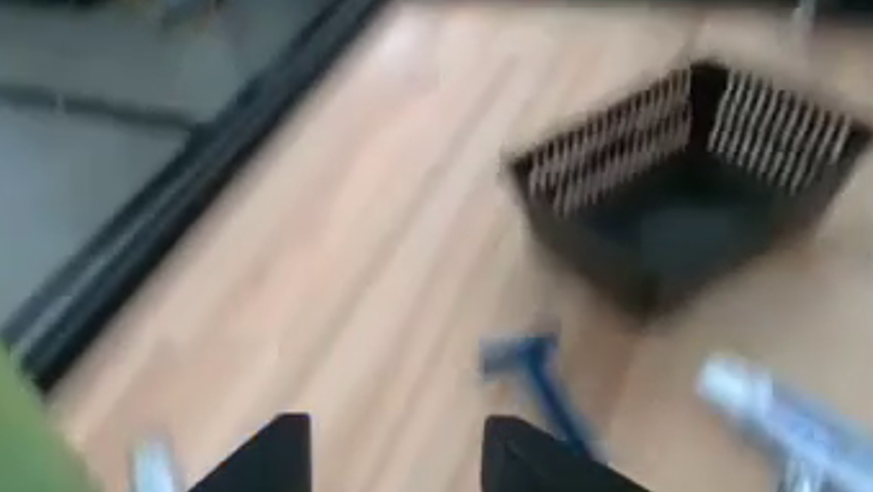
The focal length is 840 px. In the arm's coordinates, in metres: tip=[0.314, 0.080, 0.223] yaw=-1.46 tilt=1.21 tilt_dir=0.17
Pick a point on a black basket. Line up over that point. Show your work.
Black basket: pixel (665, 189)
Where the gripper would land: below the image
Offset right in the image ≈ 0.152 m
Offset up in the image ≈ 0.333 m
Image right, in the arm's axes = (cos(yaw), sin(yaw)) = (cos(-1.46), sin(-1.46)) = (0.111, -0.994)
Image up, in the arm's axes = (-sin(yaw), cos(yaw)) = (0.994, 0.111)
Move = offset right × image right + offset up × image up = 0.152 × (0.111, -0.994) + 0.333 × (0.994, 0.111) = (0.348, -0.114) m
New position = tip + move = (0.314, 0.080) + (0.348, -0.114) = (0.662, -0.034) m
Distance to move = √(0.348² + (-0.114)²) = 0.366 m
Already lined up (within 0.02 m)? 0.366 ≥ 0.02, so no
